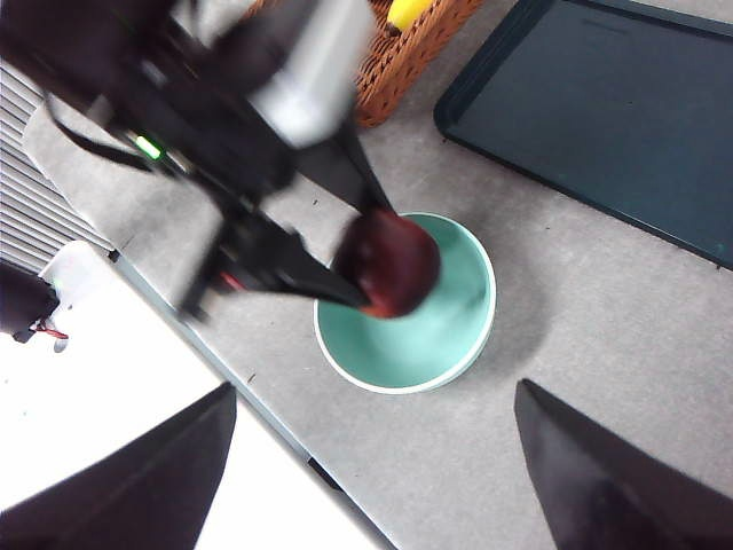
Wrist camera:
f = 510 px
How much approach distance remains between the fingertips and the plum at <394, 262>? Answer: About 140 mm.
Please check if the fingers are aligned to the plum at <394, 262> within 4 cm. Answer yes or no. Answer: Yes.
